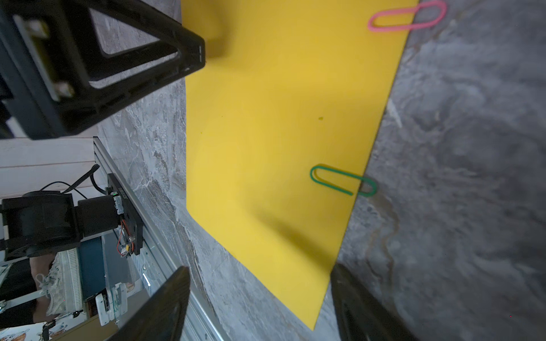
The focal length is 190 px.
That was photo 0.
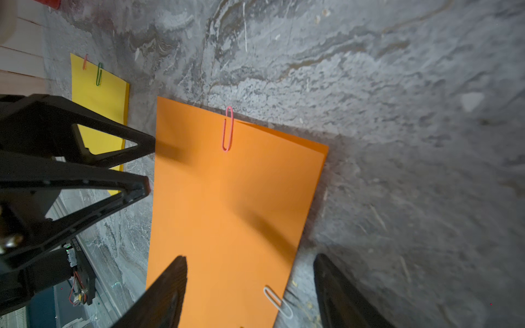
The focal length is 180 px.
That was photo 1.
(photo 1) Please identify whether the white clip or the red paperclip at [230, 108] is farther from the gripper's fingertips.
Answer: the red paperclip
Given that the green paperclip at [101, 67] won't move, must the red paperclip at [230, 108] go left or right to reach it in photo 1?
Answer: left
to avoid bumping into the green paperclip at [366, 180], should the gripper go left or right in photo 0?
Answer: left
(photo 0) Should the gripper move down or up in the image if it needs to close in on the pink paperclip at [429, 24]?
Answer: up
